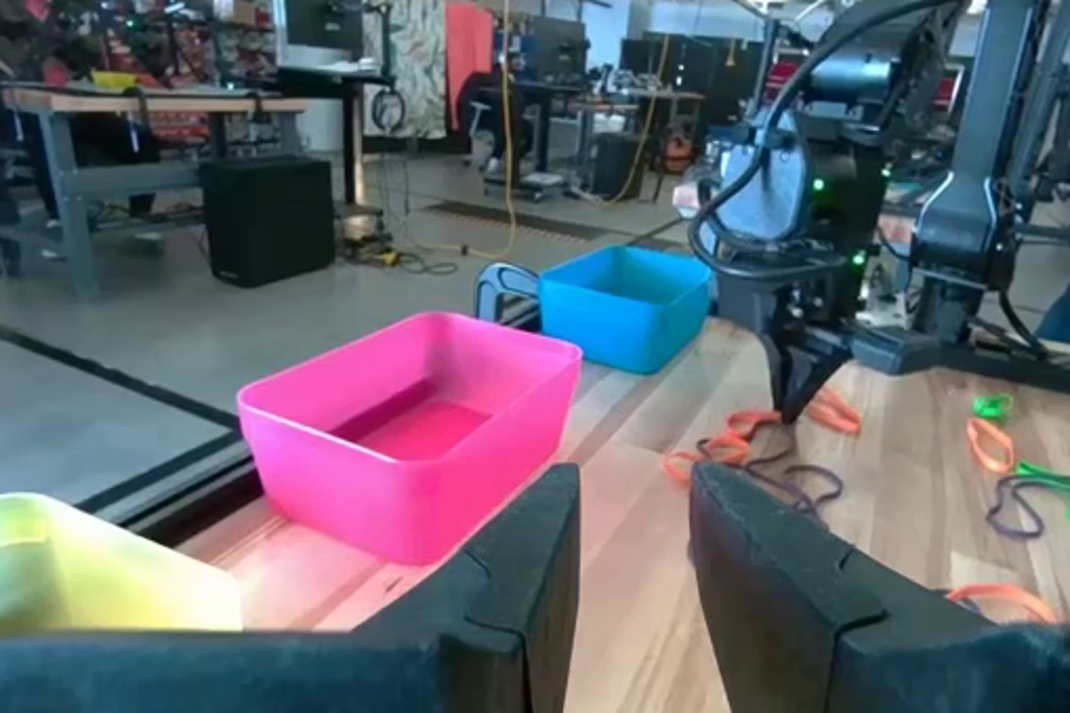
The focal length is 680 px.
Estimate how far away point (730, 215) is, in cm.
42.6
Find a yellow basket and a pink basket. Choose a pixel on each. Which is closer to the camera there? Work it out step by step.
Yellow basket: at (22, 568), depth ≈ 25.1 cm
Pink basket: at (400, 432), depth ≈ 45.6 cm
Depths: 25.1 < 45.6
Answer: yellow basket
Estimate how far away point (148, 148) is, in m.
3.155
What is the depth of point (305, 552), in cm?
34.1
